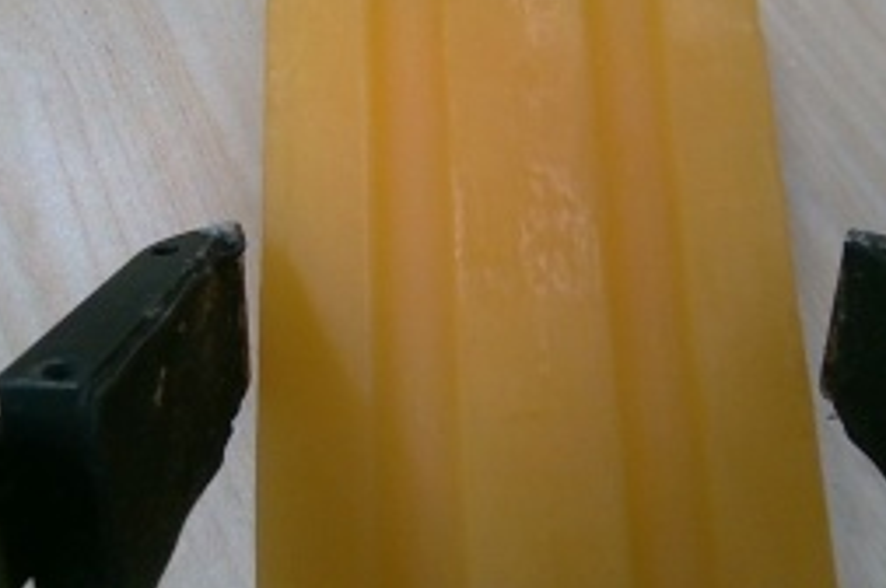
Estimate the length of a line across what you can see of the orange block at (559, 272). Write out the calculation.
Real span ≈ 6.9 cm
Edge pixels: (264, 272), (793, 272)
Span in pixels = 793 - 264 = 529 px
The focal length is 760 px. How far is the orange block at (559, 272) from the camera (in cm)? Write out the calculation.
Distance from the camera = focal length * real span / span in pixels = 760 * 6.9 / 529 = 9.9 cm
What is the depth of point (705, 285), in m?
0.105
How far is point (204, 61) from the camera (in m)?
0.140
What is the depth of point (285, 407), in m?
0.093
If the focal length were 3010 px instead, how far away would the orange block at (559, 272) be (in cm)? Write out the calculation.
Distance from the camera = focal length * real span / span in pixels = 3010 * 6.9 / 529 = 39.3 cm
